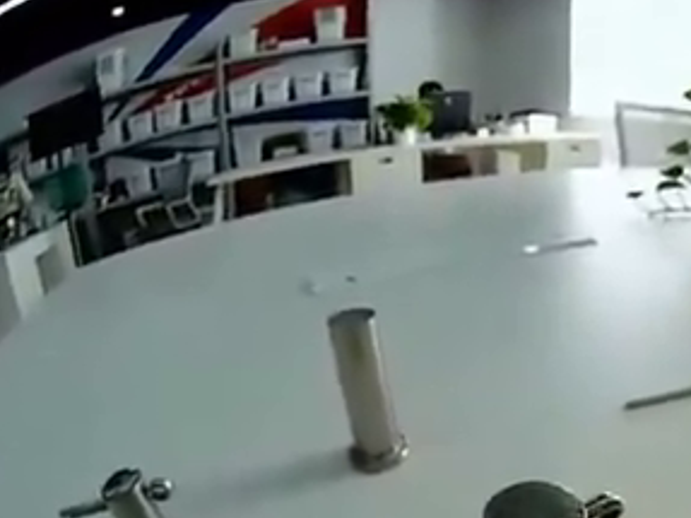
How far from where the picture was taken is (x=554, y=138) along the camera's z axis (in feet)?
10.034

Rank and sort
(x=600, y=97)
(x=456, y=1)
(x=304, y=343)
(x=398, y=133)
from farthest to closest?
(x=456, y=1), (x=600, y=97), (x=398, y=133), (x=304, y=343)

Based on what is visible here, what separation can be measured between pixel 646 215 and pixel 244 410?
58.5 centimetres

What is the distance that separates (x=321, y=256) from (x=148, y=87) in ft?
18.081

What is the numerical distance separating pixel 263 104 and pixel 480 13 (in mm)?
2606

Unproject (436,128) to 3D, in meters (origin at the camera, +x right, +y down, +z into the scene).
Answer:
(0.621, -0.981, 3.719)

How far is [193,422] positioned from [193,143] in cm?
523.9

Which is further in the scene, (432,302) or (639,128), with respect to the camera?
(639,128)

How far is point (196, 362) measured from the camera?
0.356 metres

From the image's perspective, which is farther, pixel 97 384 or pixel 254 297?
pixel 254 297

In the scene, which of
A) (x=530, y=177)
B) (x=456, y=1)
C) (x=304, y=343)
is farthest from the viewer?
(x=456, y=1)

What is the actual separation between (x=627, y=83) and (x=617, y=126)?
2.474m

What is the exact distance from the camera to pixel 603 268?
40.7cm

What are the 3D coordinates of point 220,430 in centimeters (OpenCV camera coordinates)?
(-7.1, 8.5, 26.0)

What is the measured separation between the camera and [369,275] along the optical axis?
0.478m

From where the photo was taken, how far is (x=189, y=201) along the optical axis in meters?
4.766

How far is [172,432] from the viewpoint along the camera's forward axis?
269 millimetres

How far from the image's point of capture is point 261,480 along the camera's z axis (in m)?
0.211

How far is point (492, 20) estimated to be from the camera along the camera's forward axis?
5.394 m

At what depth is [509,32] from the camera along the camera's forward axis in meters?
5.083

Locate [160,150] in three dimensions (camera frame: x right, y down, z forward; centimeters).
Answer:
(-200.5, -120.2, 509.3)

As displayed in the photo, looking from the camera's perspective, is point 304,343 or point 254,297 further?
point 254,297

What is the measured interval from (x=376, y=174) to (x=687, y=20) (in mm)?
2319
